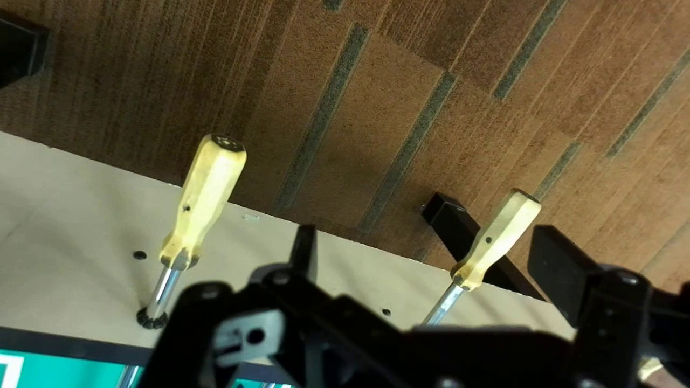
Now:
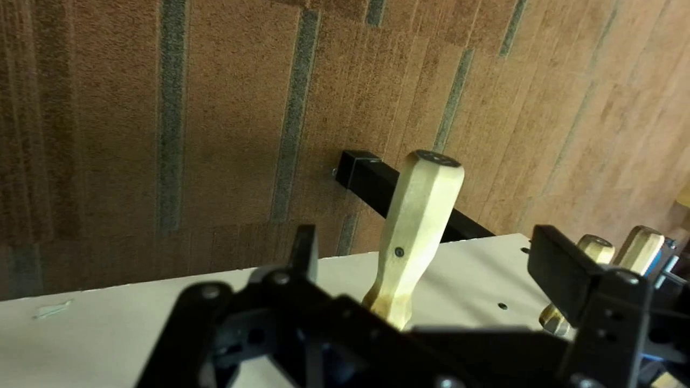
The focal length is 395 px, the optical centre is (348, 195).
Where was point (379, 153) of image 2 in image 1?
[466, 205]
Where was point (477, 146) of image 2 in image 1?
hidden
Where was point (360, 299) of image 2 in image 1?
[429, 294]
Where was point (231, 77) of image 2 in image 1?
[372, 107]
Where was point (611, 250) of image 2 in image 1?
hidden
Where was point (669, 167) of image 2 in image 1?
out of view
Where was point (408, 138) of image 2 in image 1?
[496, 201]
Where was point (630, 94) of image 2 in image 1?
out of view
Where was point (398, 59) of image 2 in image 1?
[510, 131]
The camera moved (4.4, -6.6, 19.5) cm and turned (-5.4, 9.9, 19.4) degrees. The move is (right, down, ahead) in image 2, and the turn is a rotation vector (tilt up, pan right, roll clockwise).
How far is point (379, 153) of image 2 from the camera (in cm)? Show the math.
Match in image 1: (466, 205)
Lens distortion: small
Without the rotation = (466, 205) rotated by (5.4, -9.9, -19.4) degrees = (387, 141)
Shift in y = 141 − 153 = -12 px
Pixels from centre = 141 − 195 = -54 px
Depth = (focal length × move down − pixels from centre × move ahead) ÷ shift = (395 × (-6.6) − (-54) × 19.5) ÷ (-12) = (-2607 − (-1053)) ÷ (-12) = -1554 ÷ (-12) = 129.5 cm
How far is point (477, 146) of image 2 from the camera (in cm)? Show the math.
Match in image 1: hidden, so can't triangulate
Depth ≈ 157.0 cm
